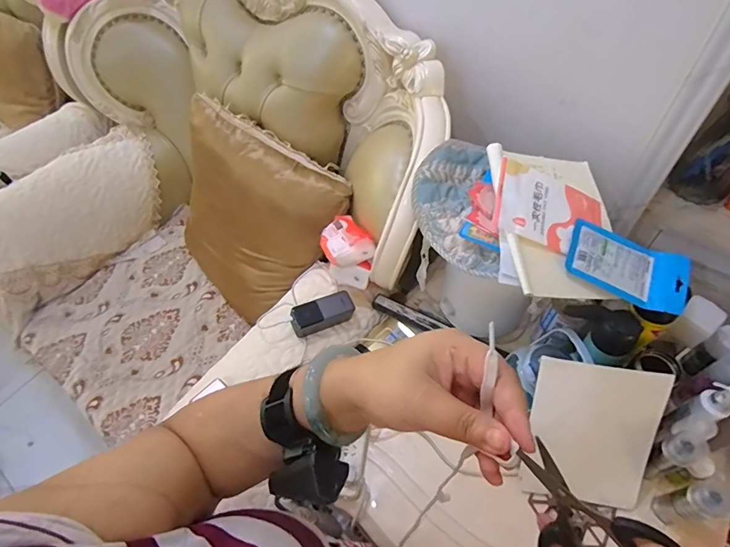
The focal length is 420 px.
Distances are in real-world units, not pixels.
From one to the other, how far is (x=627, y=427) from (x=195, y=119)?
1110 millimetres

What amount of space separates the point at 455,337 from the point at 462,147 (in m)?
0.562

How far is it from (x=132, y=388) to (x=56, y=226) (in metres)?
0.541

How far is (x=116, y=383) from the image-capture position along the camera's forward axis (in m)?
1.120

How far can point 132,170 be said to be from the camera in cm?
133.9

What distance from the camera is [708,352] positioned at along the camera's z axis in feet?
2.479

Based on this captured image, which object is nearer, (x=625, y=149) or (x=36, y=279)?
(x=625, y=149)

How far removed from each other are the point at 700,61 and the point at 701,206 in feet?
1.388

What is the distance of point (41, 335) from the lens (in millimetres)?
1219

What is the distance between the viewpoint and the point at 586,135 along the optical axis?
82.6cm

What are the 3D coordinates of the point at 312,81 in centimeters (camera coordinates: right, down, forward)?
(-12.1, -44.6, 98.2)

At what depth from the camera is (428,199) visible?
724mm

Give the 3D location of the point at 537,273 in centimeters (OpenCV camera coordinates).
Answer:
(26.1, 0.0, 64.3)

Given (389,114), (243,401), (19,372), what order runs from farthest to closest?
(19,372) → (389,114) → (243,401)

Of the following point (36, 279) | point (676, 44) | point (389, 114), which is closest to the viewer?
point (676, 44)

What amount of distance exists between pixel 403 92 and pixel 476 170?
9.70 inches

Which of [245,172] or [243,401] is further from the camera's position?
[245,172]

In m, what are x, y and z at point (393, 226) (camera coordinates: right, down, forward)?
(0.051, -0.084, 0.769)

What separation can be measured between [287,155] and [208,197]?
0.857ft

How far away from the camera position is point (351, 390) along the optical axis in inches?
11.48

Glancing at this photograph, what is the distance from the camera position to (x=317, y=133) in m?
1.071

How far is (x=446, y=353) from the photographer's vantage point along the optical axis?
273 mm

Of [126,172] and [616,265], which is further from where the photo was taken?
[126,172]
